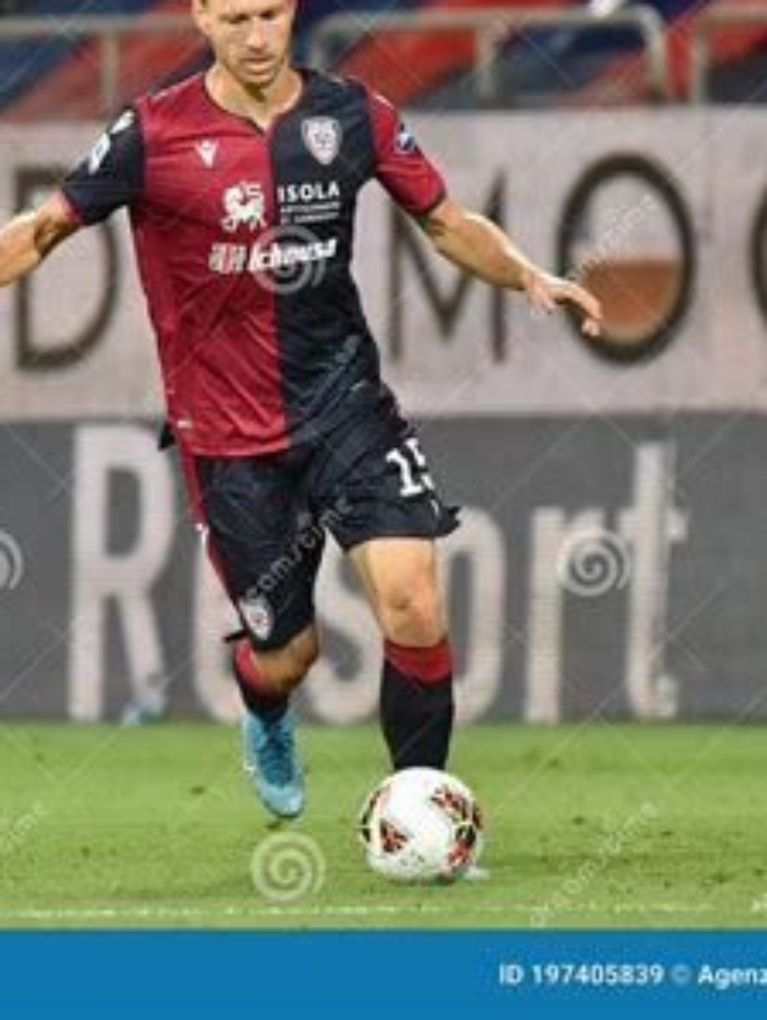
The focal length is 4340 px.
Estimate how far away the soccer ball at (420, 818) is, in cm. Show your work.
Endpoints: (357, 825), (483, 825)
Actual size ≈ 32.4 cm
Size in pixels = 483 − 357 = 126 px
Depth = focal length × actual size / size in pixels = 4340 × 32.4 / 126 = 1116.0 cm
